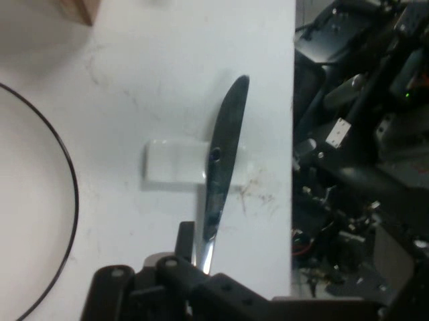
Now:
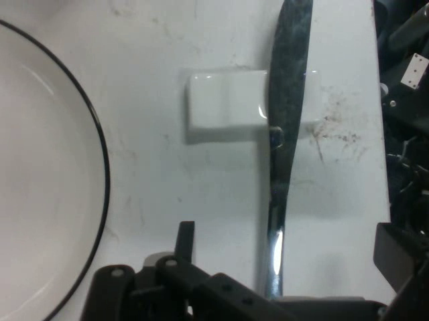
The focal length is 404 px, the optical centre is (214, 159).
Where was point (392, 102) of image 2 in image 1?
[320, 154]
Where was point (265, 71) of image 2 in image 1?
[208, 142]
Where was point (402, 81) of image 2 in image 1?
[327, 140]
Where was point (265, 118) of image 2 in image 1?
[204, 177]
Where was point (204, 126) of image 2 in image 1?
[157, 180]
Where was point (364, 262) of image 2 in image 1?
[268, 293]
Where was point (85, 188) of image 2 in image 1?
[56, 220]
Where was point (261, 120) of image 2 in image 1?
[202, 179]
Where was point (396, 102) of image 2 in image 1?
[323, 154]
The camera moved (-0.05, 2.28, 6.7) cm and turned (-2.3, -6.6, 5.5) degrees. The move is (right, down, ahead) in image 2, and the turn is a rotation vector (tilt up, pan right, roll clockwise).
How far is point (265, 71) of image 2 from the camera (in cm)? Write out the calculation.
In image 1: (208, 142)
Lens distortion: small
Corrected for the turn = (208, 142) rotated by (2.3, 6.6, -5.5) degrees = (252, 124)
Parallax in y = 124 - 71 = 53 px
Pixels from centre = 124 - 159 = -35 px
Depth = (focal length · move down - pixels from centre · move ahead) / parallax = (404 · 2.28 - (-35) · 6.7) / 53 = (921.12 - (-234.5)) / 53 = 1155.62 / 53 = 21.8 cm
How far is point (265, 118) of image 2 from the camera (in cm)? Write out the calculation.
In image 1: (204, 177)
Lens distortion: small
Corrected for the turn = (204, 177) rotated by (2.3, 6.6, -5.5) degrees = (252, 159)
Parallax in y = 159 - 118 = 41 px
Pixels from centre = 159 - 159 = 0 px
Depth = (focal length · move down - pixels from centre · move ahead) / parallax = (404 · 2.28 - 0 · 6.7) / 41 = (921.12 - 0) / 41 = 921.12 / 41 = 22.5 cm
